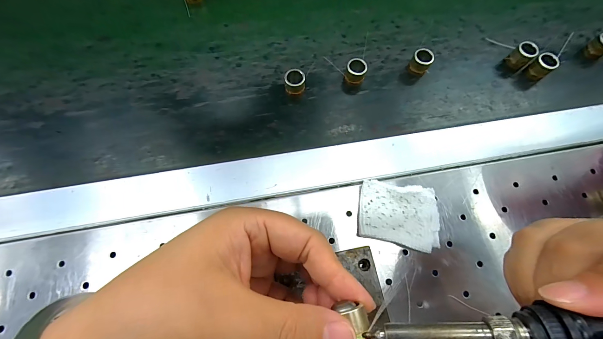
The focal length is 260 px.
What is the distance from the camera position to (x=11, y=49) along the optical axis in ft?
0.924

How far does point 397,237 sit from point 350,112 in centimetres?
12.6

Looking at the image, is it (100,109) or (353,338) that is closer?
(353,338)

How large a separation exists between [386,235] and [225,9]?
0.299 m

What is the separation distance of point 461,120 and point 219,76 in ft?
0.814

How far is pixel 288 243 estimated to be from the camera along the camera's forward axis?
0.453 ft

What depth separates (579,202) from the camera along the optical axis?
0.233 metres

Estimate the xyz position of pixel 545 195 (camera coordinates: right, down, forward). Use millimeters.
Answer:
(217, 23, 234)

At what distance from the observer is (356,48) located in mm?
288

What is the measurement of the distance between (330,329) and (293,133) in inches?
6.96

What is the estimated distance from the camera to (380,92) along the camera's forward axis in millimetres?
272

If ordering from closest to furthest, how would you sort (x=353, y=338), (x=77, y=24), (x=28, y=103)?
(x=353, y=338)
(x=28, y=103)
(x=77, y=24)

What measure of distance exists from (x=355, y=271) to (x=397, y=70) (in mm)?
207

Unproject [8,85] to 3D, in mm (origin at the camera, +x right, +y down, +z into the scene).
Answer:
(-290, -83, 260)

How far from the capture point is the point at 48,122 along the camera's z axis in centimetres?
24.6

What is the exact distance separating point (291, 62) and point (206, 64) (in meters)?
0.090

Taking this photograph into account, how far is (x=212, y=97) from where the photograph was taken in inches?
10.43

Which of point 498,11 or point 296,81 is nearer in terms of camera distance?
point 296,81

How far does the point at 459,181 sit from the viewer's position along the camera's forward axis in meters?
0.238

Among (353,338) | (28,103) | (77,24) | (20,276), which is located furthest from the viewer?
(77,24)

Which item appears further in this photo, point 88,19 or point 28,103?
point 88,19

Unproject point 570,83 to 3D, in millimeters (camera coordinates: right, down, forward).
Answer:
(291, -93, 284)

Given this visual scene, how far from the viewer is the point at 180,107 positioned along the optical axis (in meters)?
0.261
